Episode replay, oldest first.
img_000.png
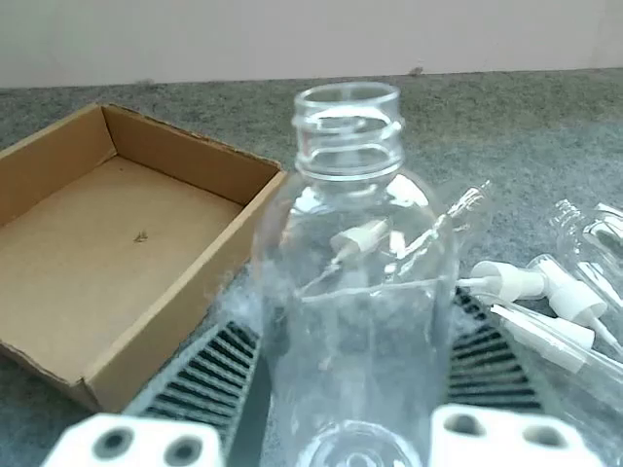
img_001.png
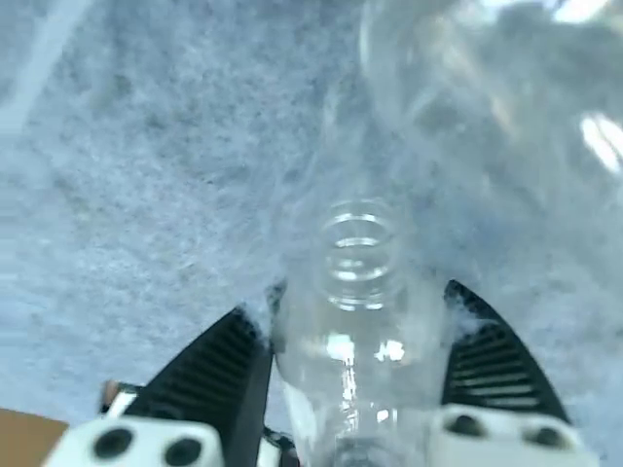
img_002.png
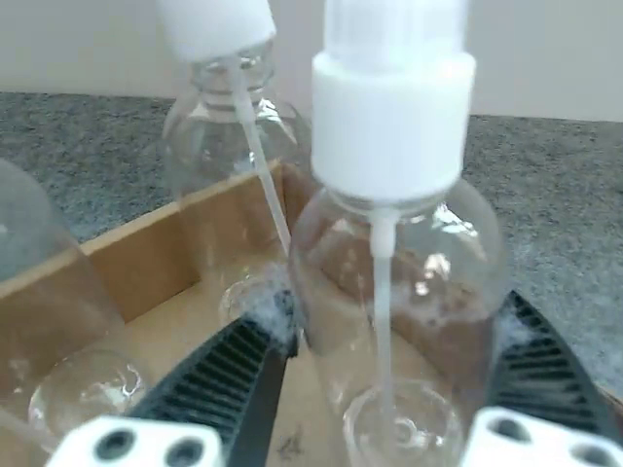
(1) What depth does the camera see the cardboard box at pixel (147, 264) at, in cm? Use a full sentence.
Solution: In this image, the depth of the cardboard box at pixel (147, 264) is roughly 16.0 centimetres.
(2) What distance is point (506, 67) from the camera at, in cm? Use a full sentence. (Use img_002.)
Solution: The distance between the camera and point (506, 67) comes out to 25.3 centimetres.
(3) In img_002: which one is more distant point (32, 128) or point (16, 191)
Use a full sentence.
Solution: Seen from the camera, of point (32, 128) and point (16, 191) the further one is point (32, 128).
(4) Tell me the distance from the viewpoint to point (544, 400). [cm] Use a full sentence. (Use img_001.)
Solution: Measured from the camera, point (544, 400) is 8.1 centimetres away.
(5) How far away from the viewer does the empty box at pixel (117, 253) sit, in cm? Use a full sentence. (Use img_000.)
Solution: The range from the camera to the empty box at pixel (117, 253) is 26.3 centimetres.
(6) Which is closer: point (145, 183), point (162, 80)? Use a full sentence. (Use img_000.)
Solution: Between point (145, 183) and point (162, 80), the one closer to the camera is point (145, 183).
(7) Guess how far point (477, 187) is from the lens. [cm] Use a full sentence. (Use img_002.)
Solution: The distance from the camera to point (477, 187) is 22.5 centimetres.
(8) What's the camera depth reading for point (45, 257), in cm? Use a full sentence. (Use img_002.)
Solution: Point (45, 257) sits 10.4 centimetres from the camera.
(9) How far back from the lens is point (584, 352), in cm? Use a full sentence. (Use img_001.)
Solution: Measured from the camera, point (584, 352) is 13.8 centimetres away.
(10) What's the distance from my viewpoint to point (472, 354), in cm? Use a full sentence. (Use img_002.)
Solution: The depth of point (472, 354) is 9.7 centimetres.
